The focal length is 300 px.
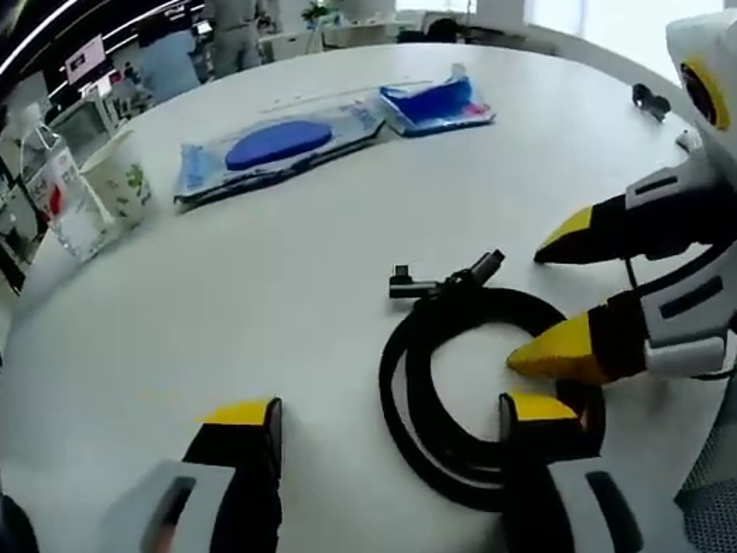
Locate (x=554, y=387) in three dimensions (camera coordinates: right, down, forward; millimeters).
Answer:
(90, 54, 119)

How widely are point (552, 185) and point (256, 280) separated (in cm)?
25.2

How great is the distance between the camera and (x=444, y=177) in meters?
0.23

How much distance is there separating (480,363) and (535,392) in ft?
0.11

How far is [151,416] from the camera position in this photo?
0.388 ft

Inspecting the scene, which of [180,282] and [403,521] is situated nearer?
[403,521]

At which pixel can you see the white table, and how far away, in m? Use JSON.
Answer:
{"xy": [253, 292], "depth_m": 0.168}

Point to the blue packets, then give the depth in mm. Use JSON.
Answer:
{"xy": [277, 148], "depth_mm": 259}

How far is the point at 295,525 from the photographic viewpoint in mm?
90

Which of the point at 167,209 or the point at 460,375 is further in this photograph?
the point at 167,209

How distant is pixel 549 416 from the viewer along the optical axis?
0.08 m

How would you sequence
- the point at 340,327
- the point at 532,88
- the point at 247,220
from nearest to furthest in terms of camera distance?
1. the point at 340,327
2. the point at 247,220
3. the point at 532,88

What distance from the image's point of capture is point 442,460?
10.1 cm

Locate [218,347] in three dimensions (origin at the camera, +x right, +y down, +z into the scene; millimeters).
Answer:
(-82, 39, 146)

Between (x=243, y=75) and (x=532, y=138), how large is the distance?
799 mm

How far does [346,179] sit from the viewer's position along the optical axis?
0.24m

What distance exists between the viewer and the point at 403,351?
13.4cm

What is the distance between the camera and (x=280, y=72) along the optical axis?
1.965 feet

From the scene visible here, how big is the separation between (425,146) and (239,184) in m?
0.18
